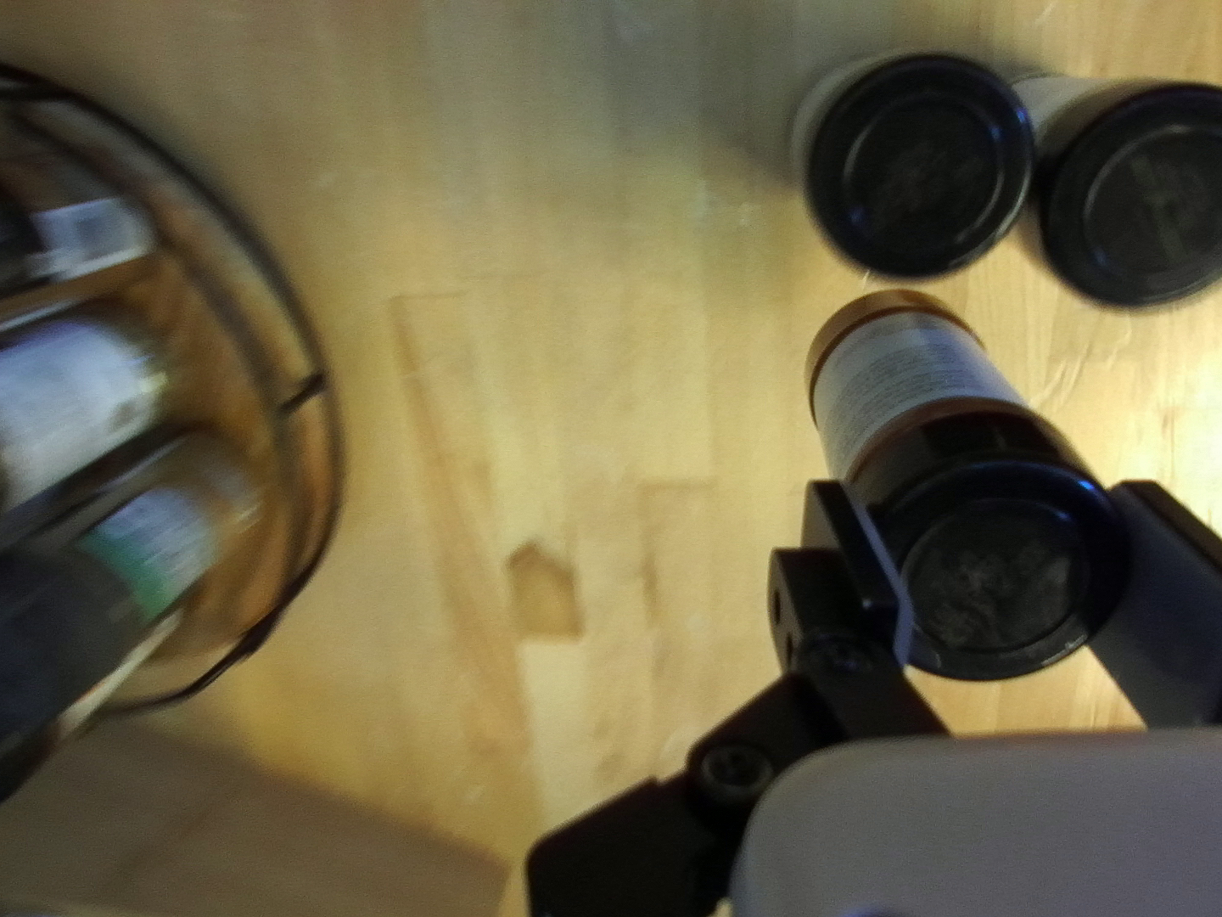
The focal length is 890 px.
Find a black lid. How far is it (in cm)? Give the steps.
Location: (920, 164)
Endpoints: (848, 87), (994, 243)
Apparent size = sqrt((994 - 848)^2 + (243 - 87)^2) = 214 px
Real size ≈ 4.2 cm
Distance from the camera = focal length * real size / apparent size = 890 * 4.2 / 214 = 17.5 cm
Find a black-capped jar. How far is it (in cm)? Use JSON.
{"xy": [994, 514], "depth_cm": 14.9}
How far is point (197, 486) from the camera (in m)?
0.289
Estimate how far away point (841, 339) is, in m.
0.225
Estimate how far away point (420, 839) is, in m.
0.428
